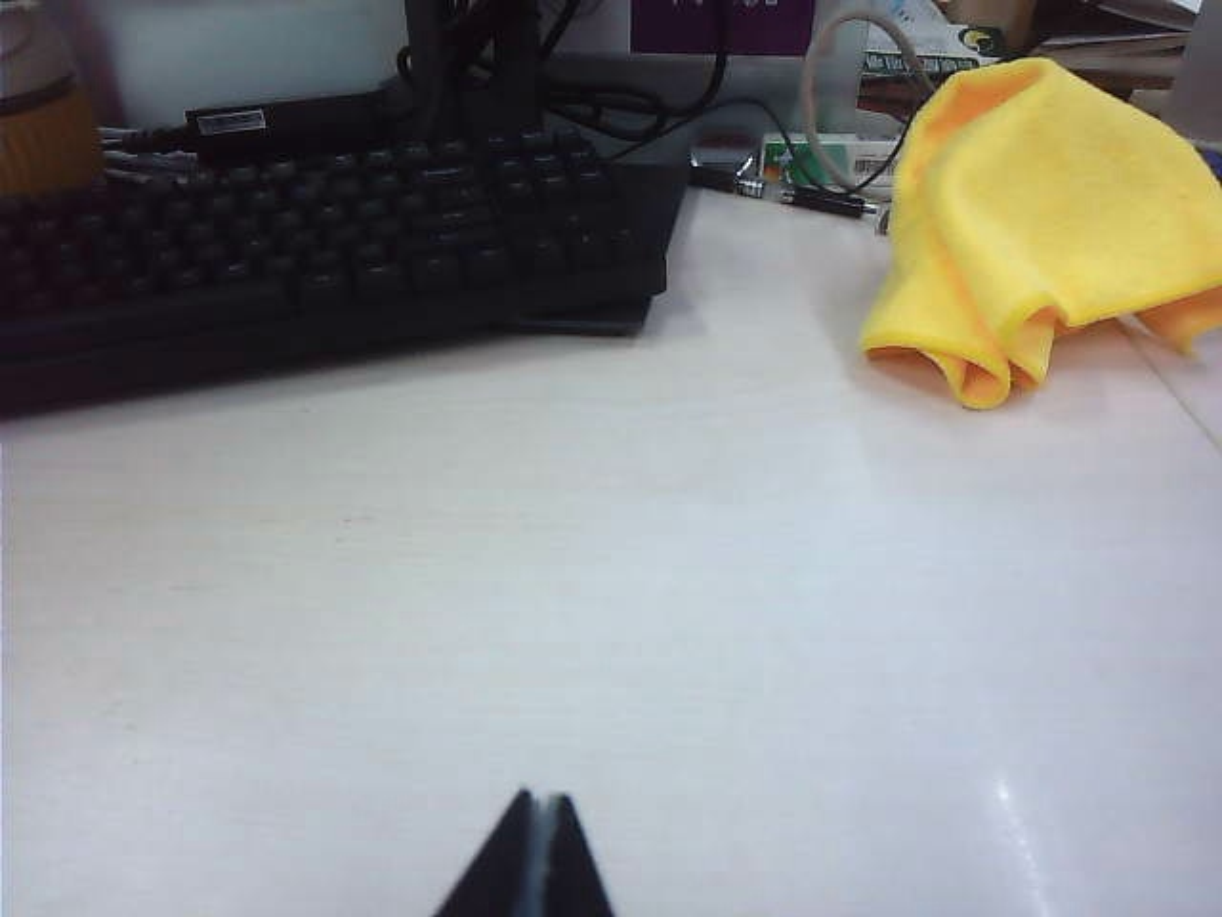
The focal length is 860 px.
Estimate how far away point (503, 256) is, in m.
0.391
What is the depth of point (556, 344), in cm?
41.2
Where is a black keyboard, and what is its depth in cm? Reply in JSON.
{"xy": [287, 249], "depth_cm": 39.4}
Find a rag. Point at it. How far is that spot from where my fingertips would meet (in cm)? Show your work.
Where the fingertips would meet: pixel (542, 808), depth ≈ 9.5 cm
Rag: pixel (1039, 222), depth ≈ 37.4 cm
Ahead = object depth - fingertip depth = 37.4 - 9.5 = 27.9 cm
Right of the fingertips ≈ 18.6 cm
Down from the fingertips ≈ -14.0 cm
Total distance = sqrt(ahead^2 + right^2 + down^2) = sqrt(27.9^2 + 18.6^2 + (-14.0)^2) = 36.3 cm
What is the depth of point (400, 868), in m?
0.213
